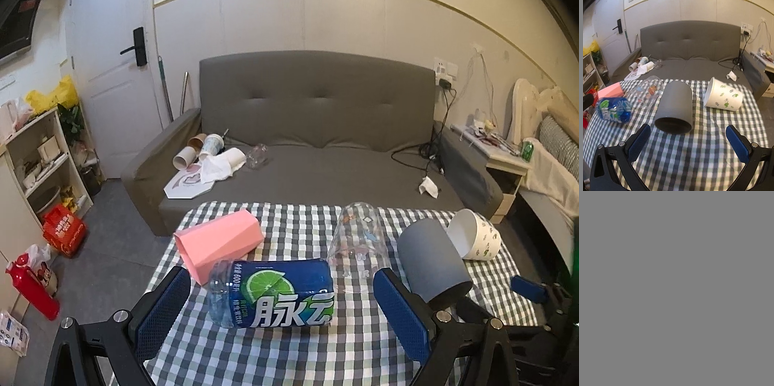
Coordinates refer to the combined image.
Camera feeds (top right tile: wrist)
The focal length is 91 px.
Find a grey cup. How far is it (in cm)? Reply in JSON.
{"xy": [676, 106], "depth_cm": 15.2}
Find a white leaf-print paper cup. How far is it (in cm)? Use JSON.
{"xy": [724, 96], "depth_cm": 18.2}
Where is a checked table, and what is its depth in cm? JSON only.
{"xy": [688, 154], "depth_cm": 15.3}
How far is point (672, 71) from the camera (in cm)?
75.5
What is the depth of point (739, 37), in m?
0.695
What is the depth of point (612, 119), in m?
0.163
